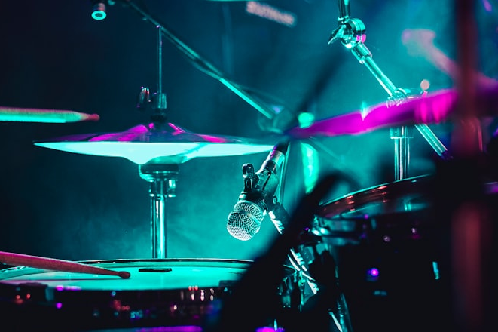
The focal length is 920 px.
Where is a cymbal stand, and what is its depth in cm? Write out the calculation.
Location: (157, 170)
Opposite edges: (156, 27), (160, 258)
Size in pixels = sqrt((160 - 156)^2 + (258 - 27)^2) = 231 px
Real size: about 36.6 cm
Depth = focal length * real size / size in pixels = 920 * 36.6 / 231 = 145.8 cm
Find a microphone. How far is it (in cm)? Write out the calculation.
Location: (259, 196)
Opposite edges: (240, 239), (283, 142)
Size in pixels = sqrt((283 - 240)^2 + (239 - 142)^2) = 106 px
Real size: about 13.1 cm
Depth = focal length * real size / size in pixels = 920 * 13.1 / 106 = 113.7 cm
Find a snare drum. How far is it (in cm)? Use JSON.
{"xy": [107, 296], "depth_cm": 101.5}
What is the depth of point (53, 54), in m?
1.694
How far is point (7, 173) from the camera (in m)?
1.709
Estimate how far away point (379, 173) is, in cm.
163.0
